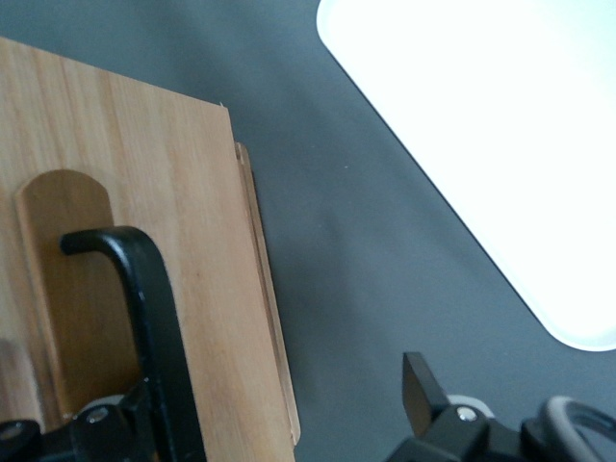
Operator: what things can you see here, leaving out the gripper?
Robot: a light wooden object with a rounded wooden piece on it, and a bright white thing with rounded corners, on a grey surface.
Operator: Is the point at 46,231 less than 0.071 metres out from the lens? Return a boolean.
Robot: False
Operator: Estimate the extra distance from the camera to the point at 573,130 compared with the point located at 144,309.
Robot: Approx. 0.168 metres
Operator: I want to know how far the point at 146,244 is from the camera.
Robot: Approx. 0.122 metres
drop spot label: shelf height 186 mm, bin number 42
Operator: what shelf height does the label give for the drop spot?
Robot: 186 mm
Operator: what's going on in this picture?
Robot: a black gripper is over a grey surface, with a light wooden object on the left and part of a bright white rounded-corner shape at the upper right.
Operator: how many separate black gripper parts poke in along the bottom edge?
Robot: two
